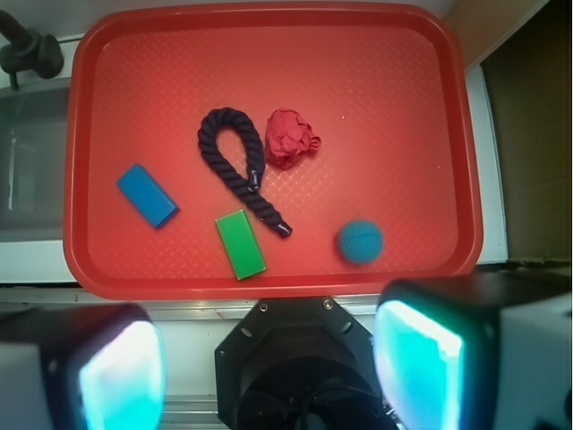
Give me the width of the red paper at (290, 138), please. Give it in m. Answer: 0.051 m
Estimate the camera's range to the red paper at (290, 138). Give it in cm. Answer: 28.2 cm
